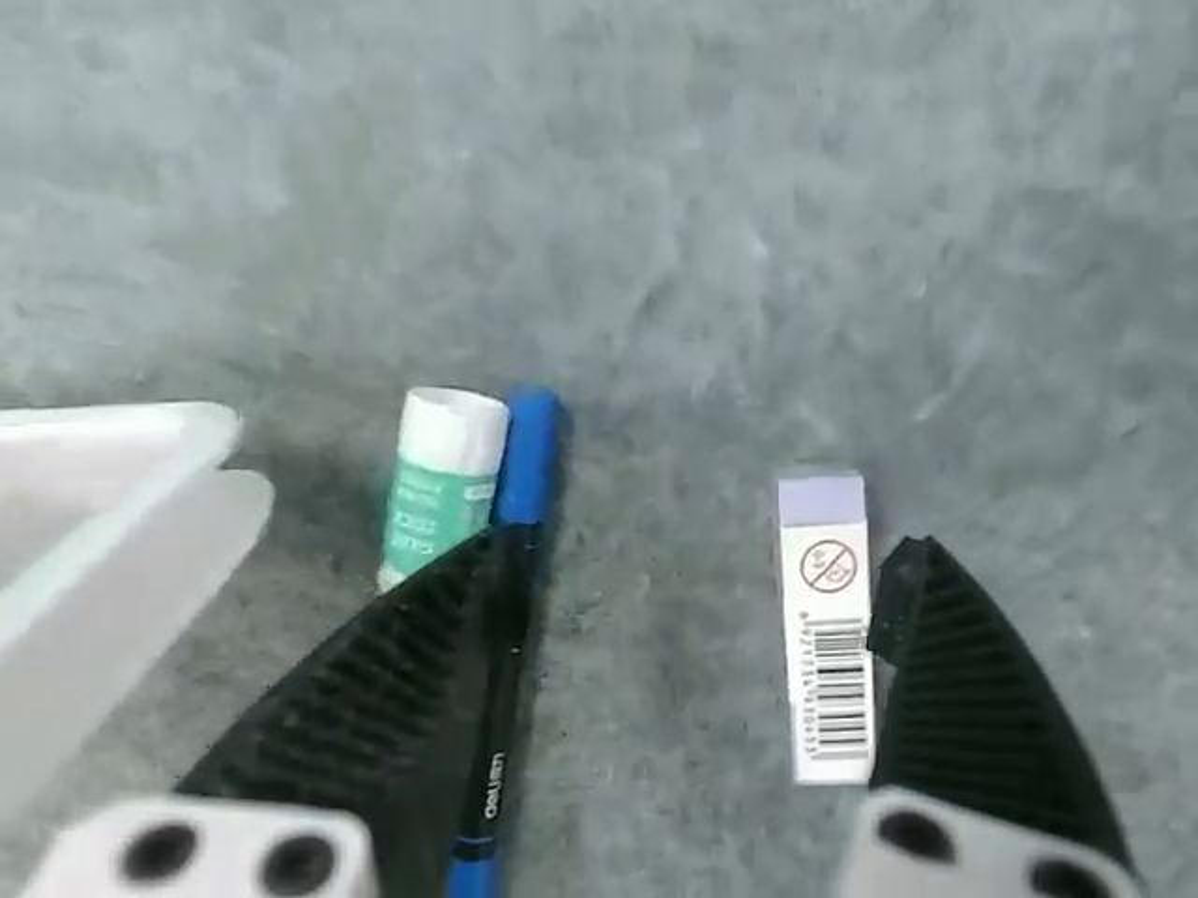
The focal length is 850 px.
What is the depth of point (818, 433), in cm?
16.2
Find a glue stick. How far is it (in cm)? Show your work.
Pixel: (440, 481)
Opposite edges: (391, 486), (491, 501)
Size in the image = √((491 − 391)² + (501 − 486)²) = 101 px
Physical size ≈ 1.9 cm
Depth = focal length × physical size ÷ size in the image = 850 × 1.9 ÷ 101 = 16.0 cm
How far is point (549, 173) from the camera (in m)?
0.16
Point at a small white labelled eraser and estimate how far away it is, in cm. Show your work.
Pixel: (824, 618)
Opposite edges: (821, 474), (834, 784)
Size in the image = √((834 − 821)² + (784 − 474)²) = 310 px
Physical size ≈ 5.8 cm
Depth = focal length × physical size ÷ size in the image = 850 × 5.8 ÷ 310 = 15.9 cm
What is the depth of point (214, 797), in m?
0.08
